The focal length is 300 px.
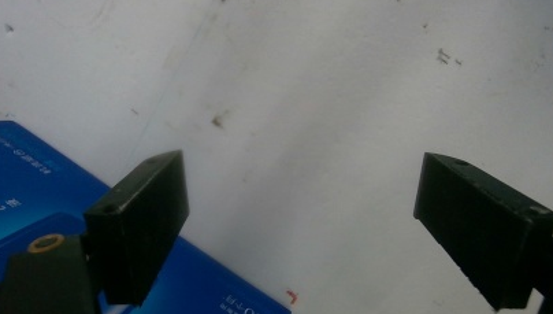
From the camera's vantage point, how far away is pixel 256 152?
7.79 inches

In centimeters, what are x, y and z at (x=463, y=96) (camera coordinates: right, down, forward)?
(11.3, -3.7, 18.0)

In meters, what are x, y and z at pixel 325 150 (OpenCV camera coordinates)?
(0.031, -0.004, 0.193)

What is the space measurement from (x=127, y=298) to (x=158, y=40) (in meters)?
0.165

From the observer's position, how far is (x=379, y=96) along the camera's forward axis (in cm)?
18.5

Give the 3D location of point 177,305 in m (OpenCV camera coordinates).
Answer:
(-0.055, 0.083, 0.164)

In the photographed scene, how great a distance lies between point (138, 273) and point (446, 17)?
200 millimetres

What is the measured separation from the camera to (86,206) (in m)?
0.180

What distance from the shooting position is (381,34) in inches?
7.01

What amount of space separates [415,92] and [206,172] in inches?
5.66

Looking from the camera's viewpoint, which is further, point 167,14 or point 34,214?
point 167,14

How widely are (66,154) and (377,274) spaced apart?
0.236 meters

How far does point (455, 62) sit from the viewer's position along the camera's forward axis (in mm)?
177

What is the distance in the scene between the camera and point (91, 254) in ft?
0.223

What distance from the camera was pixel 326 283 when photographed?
0.211m

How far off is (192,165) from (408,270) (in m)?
0.165

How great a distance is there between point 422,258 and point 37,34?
300 millimetres

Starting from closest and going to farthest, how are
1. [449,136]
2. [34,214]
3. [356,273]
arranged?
[34,214] < [449,136] < [356,273]

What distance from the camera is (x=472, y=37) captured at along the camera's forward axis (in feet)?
0.571

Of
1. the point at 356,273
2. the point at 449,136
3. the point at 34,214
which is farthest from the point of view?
the point at 356,273

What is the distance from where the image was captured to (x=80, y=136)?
0.207m

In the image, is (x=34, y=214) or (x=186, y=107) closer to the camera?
(x=34, y=214)
